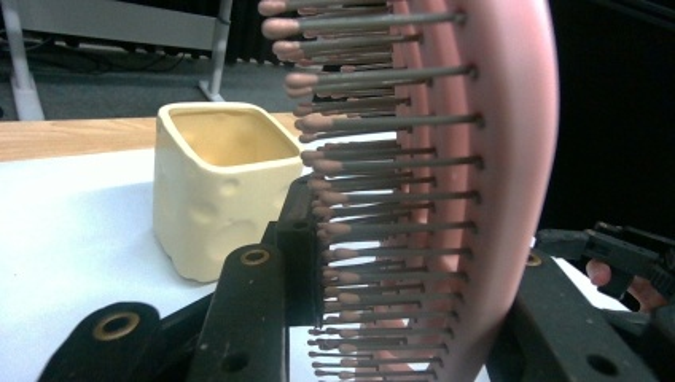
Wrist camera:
- What depth does the camera see pixel 484,257 at, in centimeters?
- The depth is 6.1 cm.
- Distance of the cup near 218,187 from the lens, in centimeters?
- It's 20.4 cm away.
- Is pixel 177,292 less than 20 cm from the camera?
- No
- i need the depth for pixel 626,150
Report lengths in centimeters.
- 83.8 cm or so.
- Is pixel 61,237 more in the foreground than pixel 551,239?
- Yes
